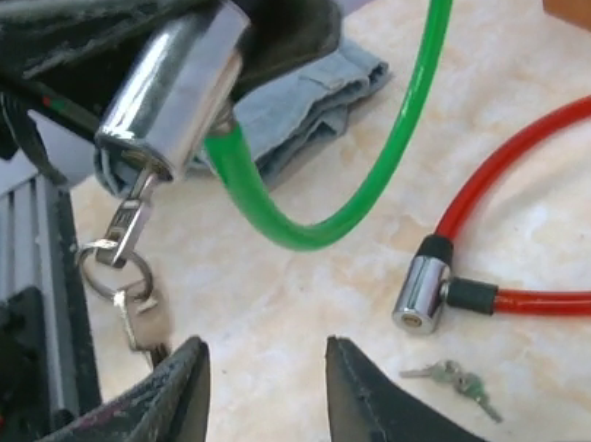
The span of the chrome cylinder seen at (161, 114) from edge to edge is 2cm.
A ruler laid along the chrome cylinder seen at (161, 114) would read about 4cm.
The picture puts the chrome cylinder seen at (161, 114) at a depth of 12cm.
